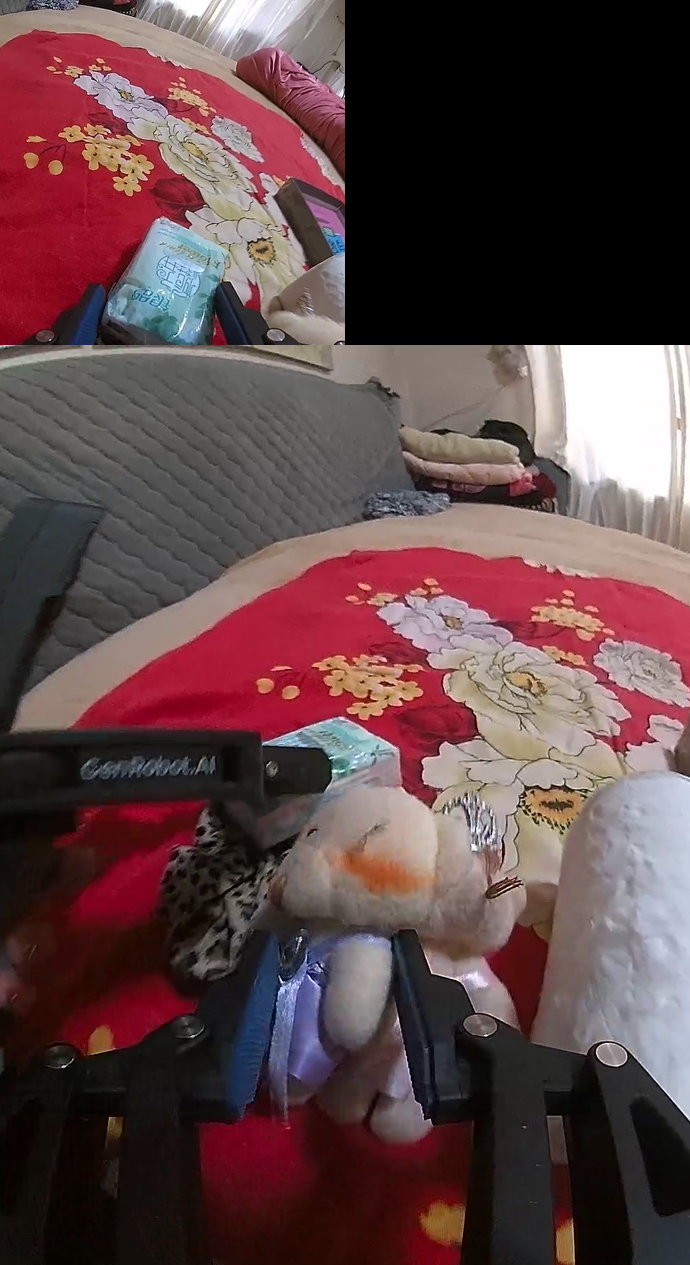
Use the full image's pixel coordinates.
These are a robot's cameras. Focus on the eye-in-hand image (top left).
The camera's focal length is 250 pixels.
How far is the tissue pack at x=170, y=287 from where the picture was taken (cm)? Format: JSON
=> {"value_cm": 11.0}
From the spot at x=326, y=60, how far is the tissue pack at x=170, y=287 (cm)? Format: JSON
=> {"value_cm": 395.3}
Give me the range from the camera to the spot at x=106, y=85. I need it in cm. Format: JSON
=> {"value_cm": 35.4}
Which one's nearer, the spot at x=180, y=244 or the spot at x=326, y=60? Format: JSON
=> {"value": "spot at x=180, y=244"}
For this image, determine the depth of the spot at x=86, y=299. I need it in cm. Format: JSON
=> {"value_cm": 9.0}
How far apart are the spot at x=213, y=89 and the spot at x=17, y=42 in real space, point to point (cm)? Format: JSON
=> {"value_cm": 43.9}
